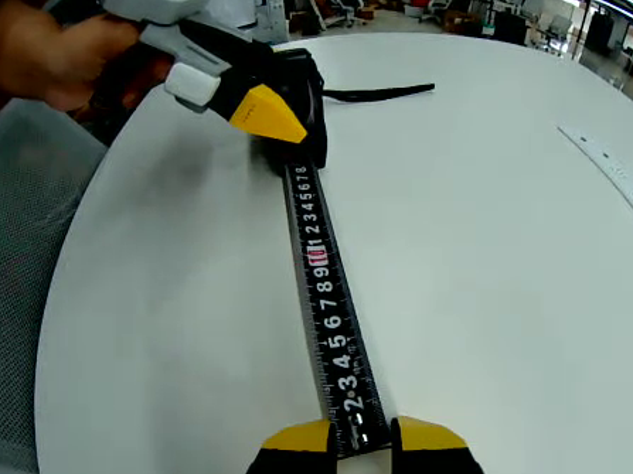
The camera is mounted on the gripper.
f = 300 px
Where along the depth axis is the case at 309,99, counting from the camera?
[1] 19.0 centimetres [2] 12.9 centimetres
[1] 19.0 centimetres
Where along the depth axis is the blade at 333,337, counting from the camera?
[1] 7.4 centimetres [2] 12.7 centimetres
[2] 12.7 centimetres
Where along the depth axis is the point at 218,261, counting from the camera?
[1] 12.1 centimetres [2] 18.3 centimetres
[2] 18.3 centimetres
